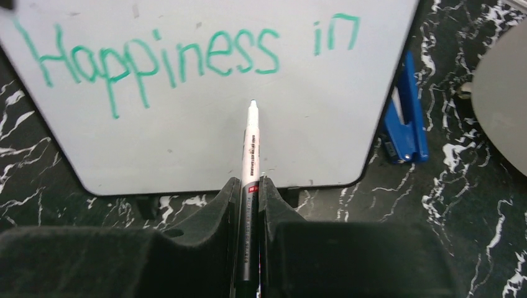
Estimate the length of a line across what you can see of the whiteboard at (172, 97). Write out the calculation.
Real size ≈ 28.8 cm
Endpoints: (31, 97), (386, 97)
Size in the image = 386 - 31 = 355 px
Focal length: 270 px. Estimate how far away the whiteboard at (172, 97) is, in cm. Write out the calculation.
Distance = focal length × real size / size in the image = 270 × 28.8 / 355 = 21.9 cm
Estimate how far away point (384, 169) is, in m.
0.343
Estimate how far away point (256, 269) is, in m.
0.107
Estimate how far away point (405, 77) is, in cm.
34.2
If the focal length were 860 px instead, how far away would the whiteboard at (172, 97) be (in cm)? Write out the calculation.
Distance = focal length × real size / size in the image = 860 × 28.8 / 355 = 69.8 cm
